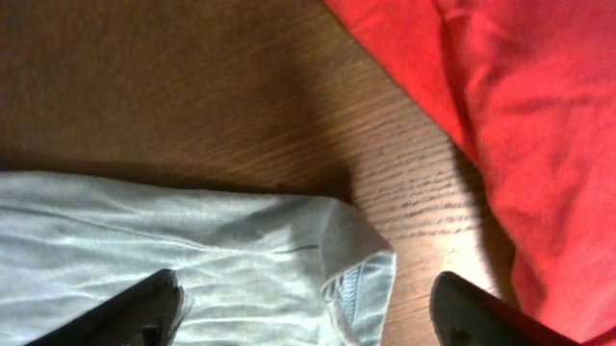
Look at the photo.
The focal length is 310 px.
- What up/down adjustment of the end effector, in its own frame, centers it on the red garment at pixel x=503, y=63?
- 0.062 meters up
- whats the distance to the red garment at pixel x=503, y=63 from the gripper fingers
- 0.093 meters
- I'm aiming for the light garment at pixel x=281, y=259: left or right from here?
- Left
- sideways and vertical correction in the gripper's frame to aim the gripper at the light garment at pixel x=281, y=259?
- 0.011 meters left, 0.022 meters down
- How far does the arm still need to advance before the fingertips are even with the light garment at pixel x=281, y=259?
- 0.037 meters
